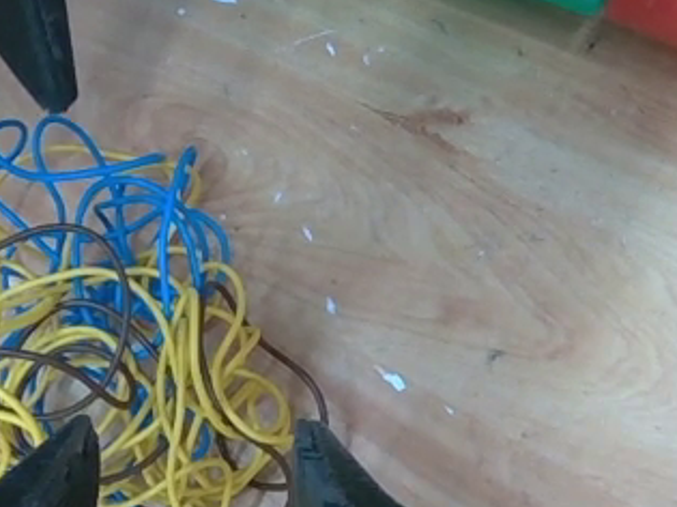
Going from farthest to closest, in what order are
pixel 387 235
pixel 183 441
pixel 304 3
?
pixel 304 3
pixel 387 235
pixel 183 441

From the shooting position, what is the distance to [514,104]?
0.255m

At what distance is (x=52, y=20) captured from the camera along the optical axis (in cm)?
19.5

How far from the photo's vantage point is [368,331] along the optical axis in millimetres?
244

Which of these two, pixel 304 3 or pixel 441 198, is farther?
pixel 304 3

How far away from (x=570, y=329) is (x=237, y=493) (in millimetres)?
92

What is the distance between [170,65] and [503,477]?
0.151m

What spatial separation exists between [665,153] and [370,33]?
0.085m

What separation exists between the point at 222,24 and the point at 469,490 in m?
0.151

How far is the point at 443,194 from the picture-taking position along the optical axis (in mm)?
251

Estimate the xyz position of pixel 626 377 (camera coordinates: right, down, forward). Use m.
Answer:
(0.069, 0.030, 0.231)

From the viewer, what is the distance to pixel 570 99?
253 mm

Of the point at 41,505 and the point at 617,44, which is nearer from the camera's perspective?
the point at 41,505

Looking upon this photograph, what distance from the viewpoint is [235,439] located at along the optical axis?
0.217 meters

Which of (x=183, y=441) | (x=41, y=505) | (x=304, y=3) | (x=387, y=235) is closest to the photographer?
(x=41, y=505)

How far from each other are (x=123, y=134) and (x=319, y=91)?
5.9 cm

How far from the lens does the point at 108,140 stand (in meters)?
0.273

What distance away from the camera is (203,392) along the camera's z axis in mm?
203

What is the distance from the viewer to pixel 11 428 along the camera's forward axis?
22.5 centimetres

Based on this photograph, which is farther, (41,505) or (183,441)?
(183,441)

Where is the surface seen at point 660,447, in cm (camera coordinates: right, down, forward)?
(7.6, 4.6, 22.5)

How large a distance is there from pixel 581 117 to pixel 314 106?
71 mm

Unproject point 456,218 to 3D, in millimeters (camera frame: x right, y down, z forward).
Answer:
(30, -9, 249)
